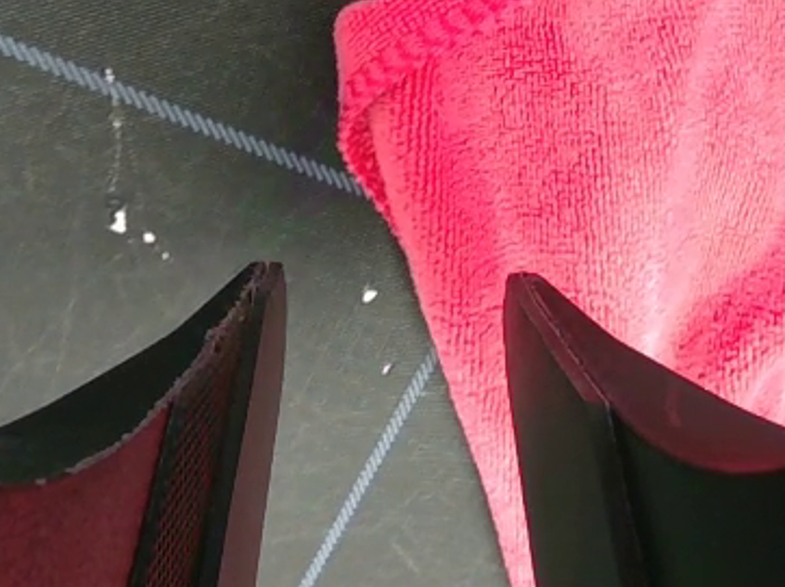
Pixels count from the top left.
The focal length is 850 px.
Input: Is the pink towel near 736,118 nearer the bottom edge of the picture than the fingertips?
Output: No.
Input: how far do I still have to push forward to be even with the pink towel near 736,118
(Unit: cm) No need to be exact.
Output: Approx. 3 centimetres.
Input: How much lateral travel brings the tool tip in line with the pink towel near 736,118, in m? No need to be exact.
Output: Right by 0.07 metres.
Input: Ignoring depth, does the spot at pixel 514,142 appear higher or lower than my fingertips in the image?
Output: Higher.
